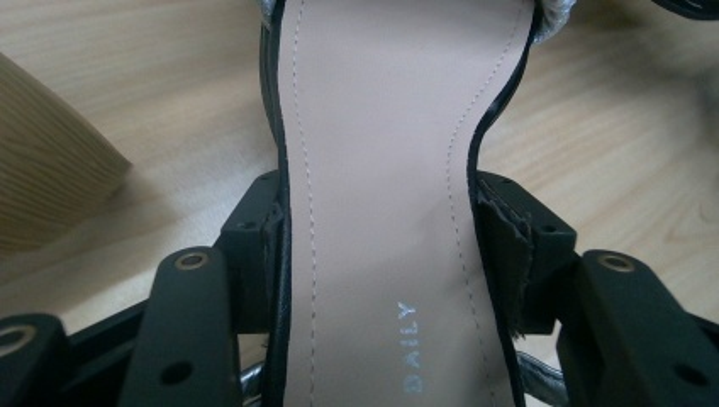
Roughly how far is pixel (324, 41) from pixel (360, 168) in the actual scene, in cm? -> ~3.7 centimeters
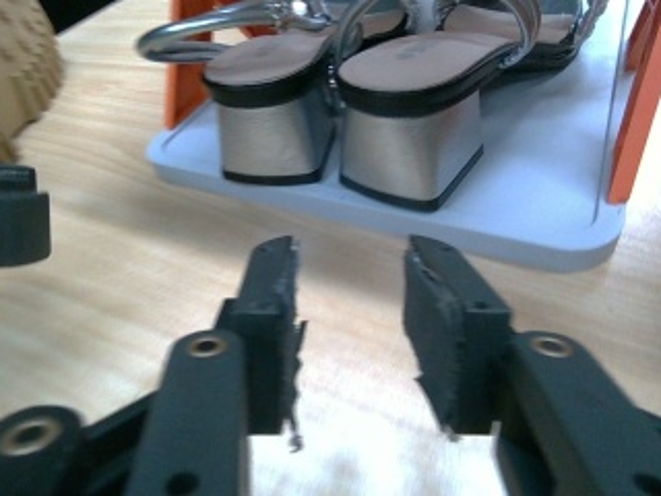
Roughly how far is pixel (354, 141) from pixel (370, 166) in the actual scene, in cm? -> ~1.2 centimeters
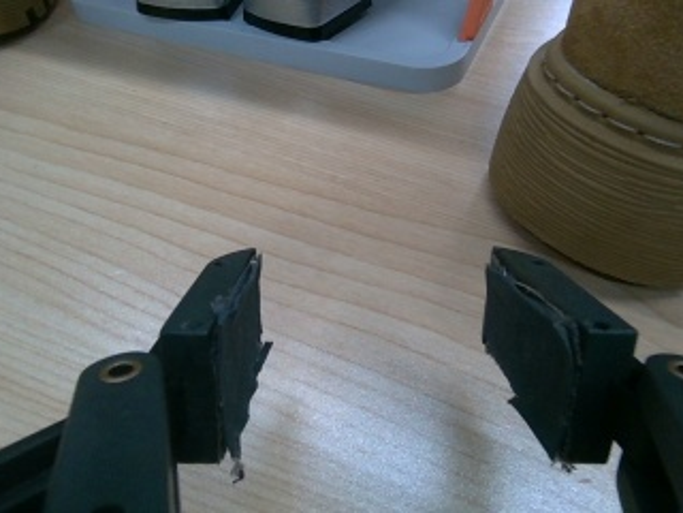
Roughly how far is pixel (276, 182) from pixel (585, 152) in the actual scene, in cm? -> ~10.5 centimeters
